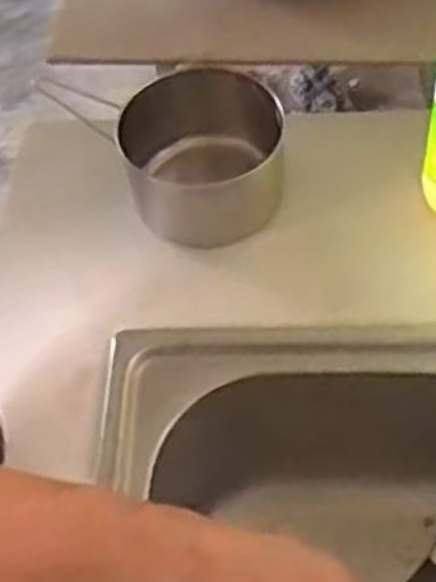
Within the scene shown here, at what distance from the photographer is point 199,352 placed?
701mm

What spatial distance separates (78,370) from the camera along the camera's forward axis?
2.256 ft

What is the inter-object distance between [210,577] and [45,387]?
30.8cm

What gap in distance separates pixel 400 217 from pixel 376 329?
0.10 meters

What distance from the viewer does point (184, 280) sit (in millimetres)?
735

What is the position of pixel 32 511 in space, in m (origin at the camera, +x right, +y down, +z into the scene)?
(-0.077, 0.089, 0.373)

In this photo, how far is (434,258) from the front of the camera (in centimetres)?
71.9

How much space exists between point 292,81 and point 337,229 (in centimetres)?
66.7

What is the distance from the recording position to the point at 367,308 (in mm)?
714

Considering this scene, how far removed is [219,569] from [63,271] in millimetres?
404

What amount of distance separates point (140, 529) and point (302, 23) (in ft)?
2.33

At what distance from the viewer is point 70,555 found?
1.237ft

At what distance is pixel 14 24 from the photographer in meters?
2.27

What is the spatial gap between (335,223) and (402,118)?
0.419 feet

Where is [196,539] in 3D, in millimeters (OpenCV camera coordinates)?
(-10, 107, 402)

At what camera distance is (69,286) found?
74.3 cm

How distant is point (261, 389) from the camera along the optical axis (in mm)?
702

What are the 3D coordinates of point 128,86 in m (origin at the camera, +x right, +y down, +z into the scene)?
(-0.087, -0.197, 0.815)
